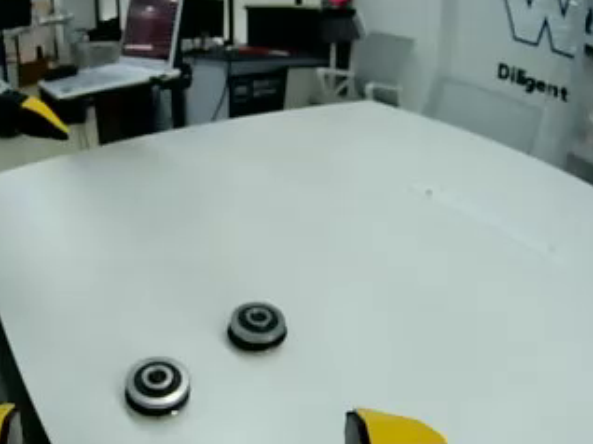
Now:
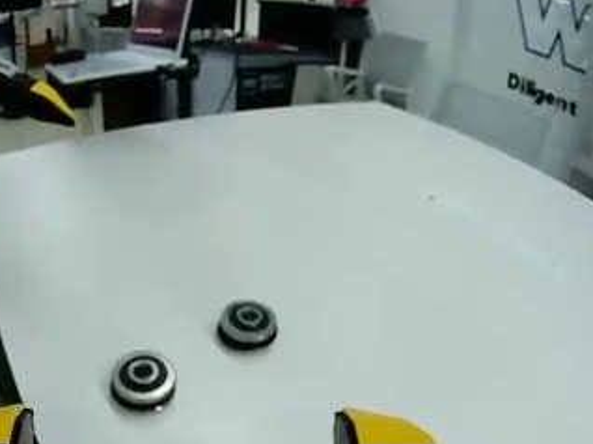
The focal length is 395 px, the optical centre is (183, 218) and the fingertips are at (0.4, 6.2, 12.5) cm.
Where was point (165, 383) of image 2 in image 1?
[179, 388]
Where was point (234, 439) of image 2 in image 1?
[248, 440]
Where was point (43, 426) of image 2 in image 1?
[60, 436]
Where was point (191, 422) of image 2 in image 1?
[205, 426]
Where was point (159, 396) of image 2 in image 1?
[174, 401]
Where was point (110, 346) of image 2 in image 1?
[121, 354]
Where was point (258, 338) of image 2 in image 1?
[268, 339]
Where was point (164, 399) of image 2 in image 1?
[179, 403]
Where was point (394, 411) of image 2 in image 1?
[405, 411]
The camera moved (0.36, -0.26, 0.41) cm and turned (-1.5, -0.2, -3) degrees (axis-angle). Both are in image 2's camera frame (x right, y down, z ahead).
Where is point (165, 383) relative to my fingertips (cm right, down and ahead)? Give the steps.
Match in image 1: (179, 388)
Lens distortion: small
With the camera's turn undone = (179, 388) rotated by (1.5, 0.2, 3) degrees = (172, 375)
Disparity in y = 375 - 383 = -8 px, too small to triangulate
Depth by eye ≈ 23.2 cm
Right of the camera ≈ -1.1 cm
Down from the camera ≈ 10.3 cm
From the fingertips = (right, down, depth) - fingertips = (-1.1, 10.3, 23.2) - (0.4, 6.2, 12.5) = (-1.5, 4.1, 10.7) cm
Is that point where the fingertips would close? no
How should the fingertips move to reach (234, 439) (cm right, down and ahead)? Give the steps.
Match in image 1: (248, 440)
Lens distortion: too large to triangulate
Depth by eye ≈ 21.6 cm
Right of the camera ≈ 3.1 cm
Down from the camera ≈ 13.7 cm
From the fingertips = (right, down, depth) - fingertips = (3.1, 13.7, 21.6) - (0.4, 6.2, 12.5) = (2.7, 7.5, 9.1) cm
Is that point where the fingertips would close? no
